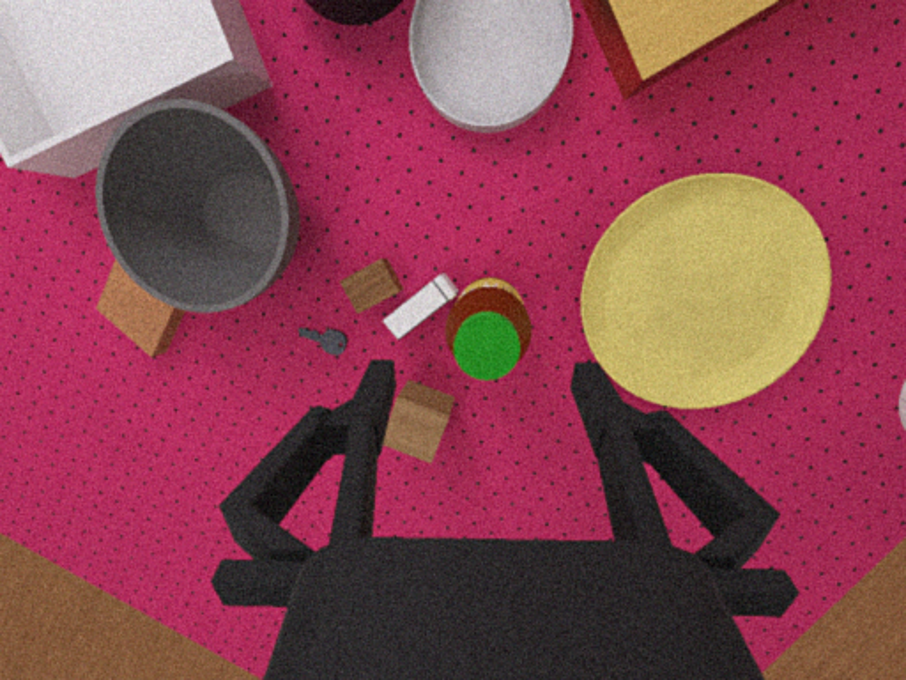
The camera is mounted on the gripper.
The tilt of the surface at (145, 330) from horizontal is 13°.
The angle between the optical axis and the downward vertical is 14°.
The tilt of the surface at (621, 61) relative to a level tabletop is 90°.
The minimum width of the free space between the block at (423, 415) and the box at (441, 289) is 3.7 cm.
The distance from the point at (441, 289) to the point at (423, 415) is 8.8 cm.
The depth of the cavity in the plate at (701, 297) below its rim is 0.9 cm.
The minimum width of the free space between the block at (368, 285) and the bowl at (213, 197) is 3.5 cm.
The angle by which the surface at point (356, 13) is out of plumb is 0°.
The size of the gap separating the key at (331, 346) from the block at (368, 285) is 2.5 cm.
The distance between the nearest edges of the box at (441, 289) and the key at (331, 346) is 4.0 cm.
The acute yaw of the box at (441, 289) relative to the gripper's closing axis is 39°.
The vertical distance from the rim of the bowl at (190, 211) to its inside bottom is 5.7 cm.
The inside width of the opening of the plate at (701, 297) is 15.5 cm.
